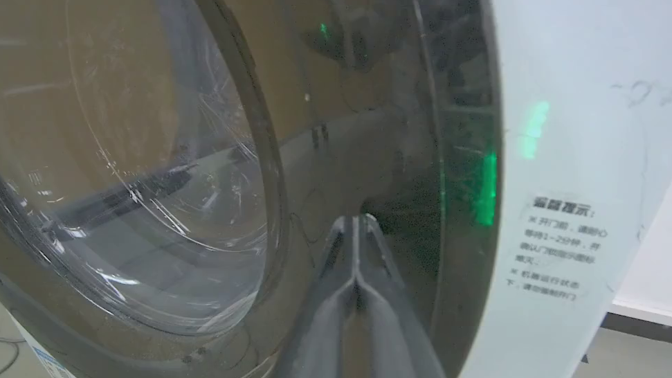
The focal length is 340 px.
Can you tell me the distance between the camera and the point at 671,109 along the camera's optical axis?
105 millimetres

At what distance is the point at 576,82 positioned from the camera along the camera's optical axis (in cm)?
11.1

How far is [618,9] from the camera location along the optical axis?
0.101 metres

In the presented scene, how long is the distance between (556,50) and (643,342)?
85.8 centimetres

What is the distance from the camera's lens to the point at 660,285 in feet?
1.948

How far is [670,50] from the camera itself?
0.327 ft

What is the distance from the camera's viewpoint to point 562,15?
4.20 inches

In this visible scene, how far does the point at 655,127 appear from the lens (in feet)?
0.355

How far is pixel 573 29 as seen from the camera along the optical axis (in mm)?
107

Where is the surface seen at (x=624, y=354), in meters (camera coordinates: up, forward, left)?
(-0.330, 0.619, -0.575)

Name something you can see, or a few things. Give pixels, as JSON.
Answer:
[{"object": "door", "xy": [116, 169]}]

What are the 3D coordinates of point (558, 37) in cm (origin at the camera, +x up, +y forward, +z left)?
(5.0, 10.9, -7.3)
